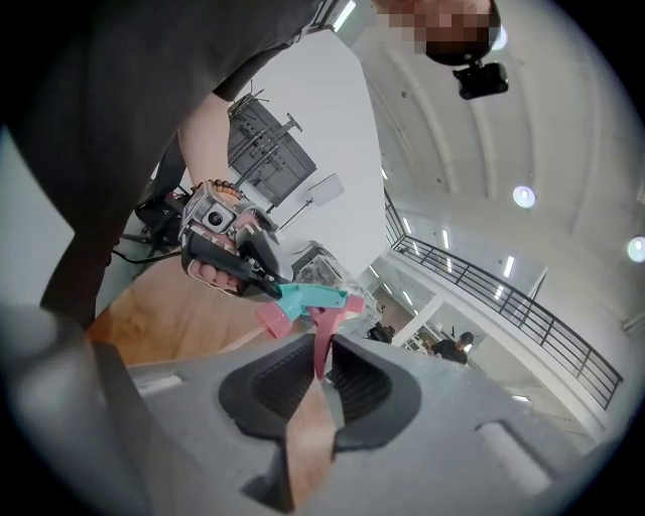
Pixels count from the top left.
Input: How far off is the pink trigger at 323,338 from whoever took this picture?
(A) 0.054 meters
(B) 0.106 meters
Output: (B) 0.106 meters
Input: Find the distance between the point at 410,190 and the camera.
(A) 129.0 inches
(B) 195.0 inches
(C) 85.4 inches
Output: (B) 195.0 inches
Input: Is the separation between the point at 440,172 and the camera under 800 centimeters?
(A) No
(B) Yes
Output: (B) Yes
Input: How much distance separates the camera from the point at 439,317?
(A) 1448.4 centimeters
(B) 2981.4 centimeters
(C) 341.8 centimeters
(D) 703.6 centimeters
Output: (C) 341.8 centimeters
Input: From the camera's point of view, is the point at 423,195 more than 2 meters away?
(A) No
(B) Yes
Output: (B) Yes
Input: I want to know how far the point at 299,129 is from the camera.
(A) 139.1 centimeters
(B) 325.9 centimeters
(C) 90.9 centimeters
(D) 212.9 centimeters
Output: (A) 139.1 centimeters
